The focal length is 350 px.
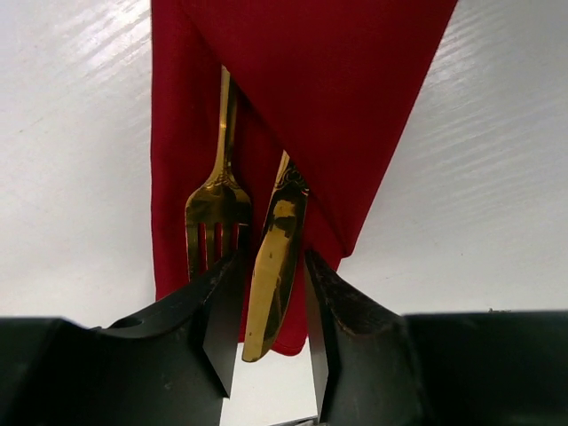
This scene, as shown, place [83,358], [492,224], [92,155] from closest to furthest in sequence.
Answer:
[83,358]
[92,155]
[492,224]

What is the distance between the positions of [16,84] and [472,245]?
0.196 m

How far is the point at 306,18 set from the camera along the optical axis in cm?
10.4

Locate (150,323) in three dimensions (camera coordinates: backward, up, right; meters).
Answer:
(-0.076, -0.023, -0.030)

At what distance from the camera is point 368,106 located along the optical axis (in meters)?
0.120

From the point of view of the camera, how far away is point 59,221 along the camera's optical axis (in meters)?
0.155

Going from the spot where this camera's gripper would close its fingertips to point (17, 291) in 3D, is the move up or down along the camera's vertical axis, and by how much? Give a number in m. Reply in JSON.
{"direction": "down", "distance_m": 0.023}

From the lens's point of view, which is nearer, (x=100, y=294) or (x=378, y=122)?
(x=378, y=122)

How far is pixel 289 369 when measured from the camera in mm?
227

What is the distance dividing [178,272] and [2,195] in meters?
0.081

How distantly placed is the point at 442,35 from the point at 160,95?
0.310 feet

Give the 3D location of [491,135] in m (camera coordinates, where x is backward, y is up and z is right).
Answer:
(-0.131, 0.031, 0.078)

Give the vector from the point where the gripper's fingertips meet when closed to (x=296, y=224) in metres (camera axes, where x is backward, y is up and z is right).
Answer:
(0.014, 0.013, 0.010)

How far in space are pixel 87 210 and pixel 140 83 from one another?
0.065m

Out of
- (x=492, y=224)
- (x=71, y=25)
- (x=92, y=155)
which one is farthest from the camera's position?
(x=492, y=224)

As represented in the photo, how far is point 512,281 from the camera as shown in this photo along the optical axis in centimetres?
17.9

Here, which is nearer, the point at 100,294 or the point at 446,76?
the point at 446,76

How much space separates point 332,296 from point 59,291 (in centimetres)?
16.0

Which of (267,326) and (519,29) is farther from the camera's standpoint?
(267,326)

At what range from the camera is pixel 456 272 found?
175 mm

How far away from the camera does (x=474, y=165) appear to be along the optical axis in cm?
13.8

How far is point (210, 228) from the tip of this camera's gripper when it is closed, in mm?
31

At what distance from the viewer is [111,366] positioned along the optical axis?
53mm

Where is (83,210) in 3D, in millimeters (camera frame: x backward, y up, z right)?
(-151, 3, -89)

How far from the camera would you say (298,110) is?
0.120m

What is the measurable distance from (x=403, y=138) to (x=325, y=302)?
72 millimetres

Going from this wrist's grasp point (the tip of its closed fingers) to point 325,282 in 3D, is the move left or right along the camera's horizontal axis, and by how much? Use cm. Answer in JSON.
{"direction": "right", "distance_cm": 1.8}
